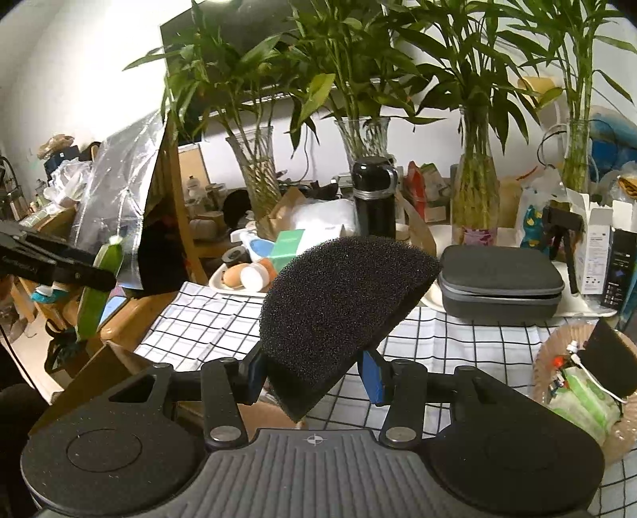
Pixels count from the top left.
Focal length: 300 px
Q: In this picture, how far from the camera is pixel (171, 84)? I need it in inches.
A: About 18.8 in.
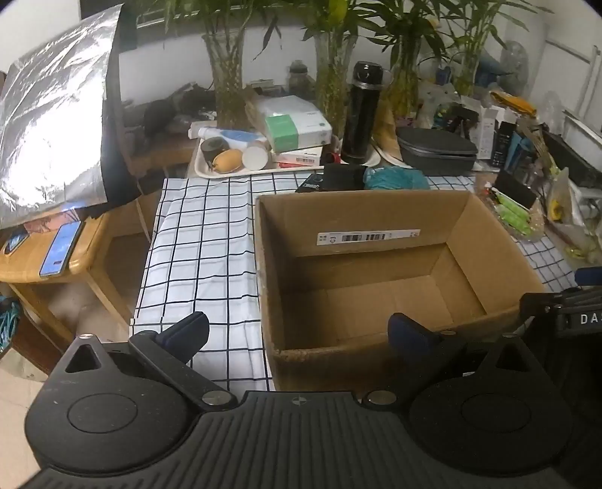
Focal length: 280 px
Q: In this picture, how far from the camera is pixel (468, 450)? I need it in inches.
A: About 1.4 in.
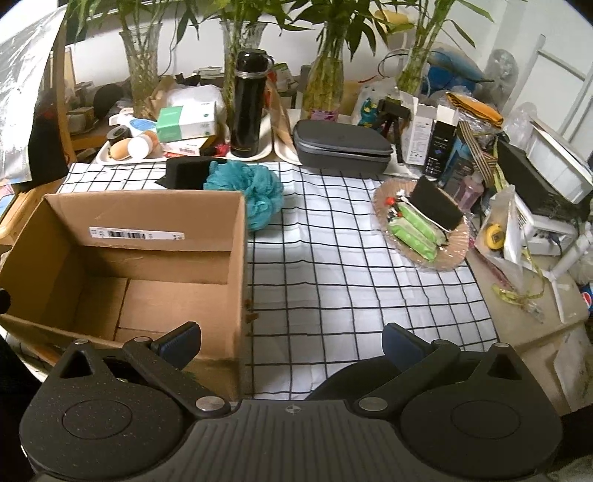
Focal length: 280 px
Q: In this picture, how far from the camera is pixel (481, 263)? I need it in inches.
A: About 19.2 in.
